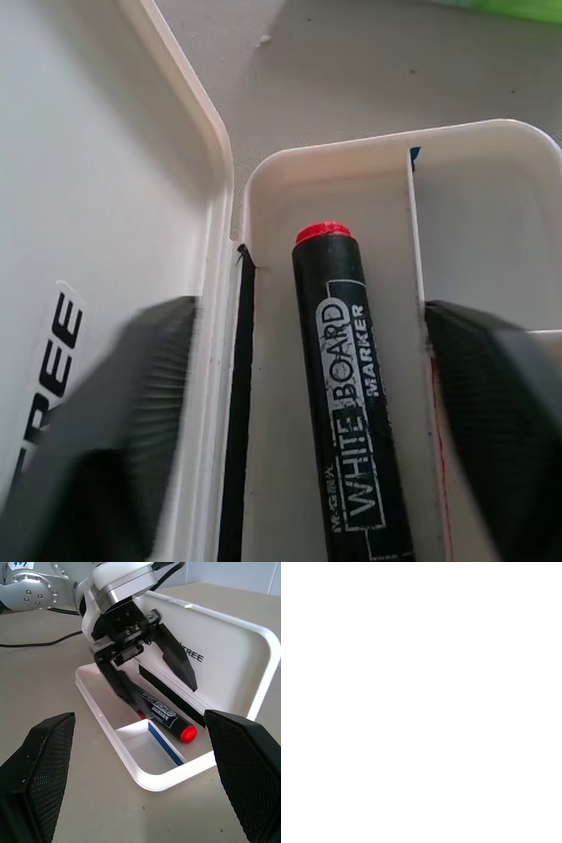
- What's the depth of the tray seen at x=144, y=780 in this frame, in centimetres?
- 19.4 cm
- Give the depth of the surface at x=198, y=767 relative to the camera. Use centimetres.
- 20.8 cm
- Please report the distance between the lens and the surface at x=257, y=664. Use centimetres.
- 18.5 cm
- So which is further, the surface at x=121, y=767 or the surface at x=4, y=602?
- The surface at x=4, y=602
- How far from the camera would you say the surface at x=27, y=826 is, in centimetres?
- 5.8 cm
